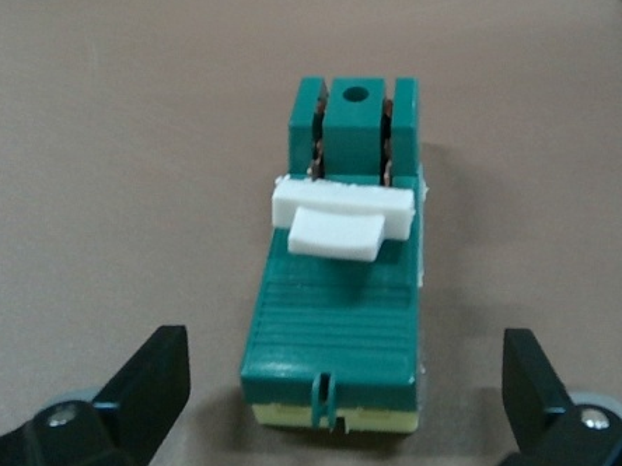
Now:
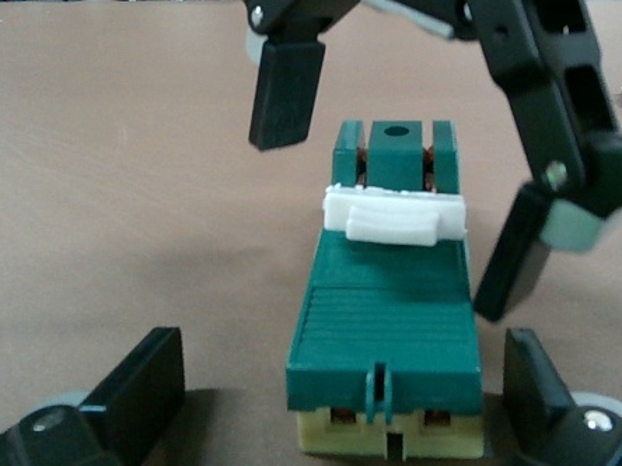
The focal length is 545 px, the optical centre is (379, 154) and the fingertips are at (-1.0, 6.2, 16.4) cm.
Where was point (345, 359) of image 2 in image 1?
[294, 366]
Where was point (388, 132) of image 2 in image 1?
[347, 95]
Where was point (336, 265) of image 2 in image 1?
[290, 256]
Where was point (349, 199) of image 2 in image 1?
[296, 199]
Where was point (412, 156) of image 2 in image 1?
[370, 129]
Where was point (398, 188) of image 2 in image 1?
[349, 177]
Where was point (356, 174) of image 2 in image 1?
[313, 145]
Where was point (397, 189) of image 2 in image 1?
[346, 182]
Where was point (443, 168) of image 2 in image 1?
[400, 146]
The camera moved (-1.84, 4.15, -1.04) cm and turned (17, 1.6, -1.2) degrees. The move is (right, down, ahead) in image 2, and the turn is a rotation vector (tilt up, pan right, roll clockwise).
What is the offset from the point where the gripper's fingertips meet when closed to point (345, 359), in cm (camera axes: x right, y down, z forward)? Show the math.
Same point in image 1: (294, 366)
Lens distortion: small
With the camera's turn undone = (294, 366) rotated by (-17, -1.6, 1.2) degrees = (254, 583)
Parallax in y = 583 − 359 = 224 px
Pixels from centre = 583 − 154 = 429 px
Depth = (focal length × move down − pixels from centre × move ahead) ÷ parallax = (545 × 4.15 − 429 × (-1.04)) ÷ 224 = (2261.75 − (-446.16)) ÷ 224 = 2707.91 ÷ 224 = 12.1 cm
Right of the camera = (x − centre x) × depth ÷ focal length = (345 − 379) × 12.1 ÷ 545 = -0.8 cm
Down from the camera = (y − centre y) × depth ÷ focal length = (359 − 154) × 12.1 ÷ 545 = 4.6 cm
From the fingertips = (right, down, depth) − fingertips = (-0.8, 4.6, 12.1) − (-1.0, 6.2, 16.4) = (0.2, -1.6, -4.3) cm
Is that point where the fingertips would close? no
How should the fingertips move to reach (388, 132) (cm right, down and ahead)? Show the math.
Same point in image 1: (347, 95)
Lens distortion: small
With the camera's turn undone = (347, 95) rotated by (-17, -1.6, 1.2) degrees = (331, 257)
Parallax in y = 257 − 132 = 125 px
Pixels from centre = 257 − 154 = 103 px
Depth = (focal length × move down − pixels from centre × move ahead) ÷ parallax = (545 × 4.15 − 103 × (-1.04)) ÷ 125 = (2261.75 − (-107.12)) ÷ 125 = 2368.87 ÷ 125 = 19.0 cm
Right of the camera = (x − centre x) × depth ÷ focal length = (388 − 379) × 19.0 ÷ 545 = 0.3 cm
Down from the camera = (y − centre y) × depth ÷ focal length = (132 − 154) × 19.0 ÷ 545 = -0.8 cm
From the fingertips = (right, down, depth) − fingertips = (0.3, -0.8, 19.0) − (-1.0, 6.2, 16.4) = (1.3, -7.0, 2.6) cm
Is that point where the fingertips would close? no
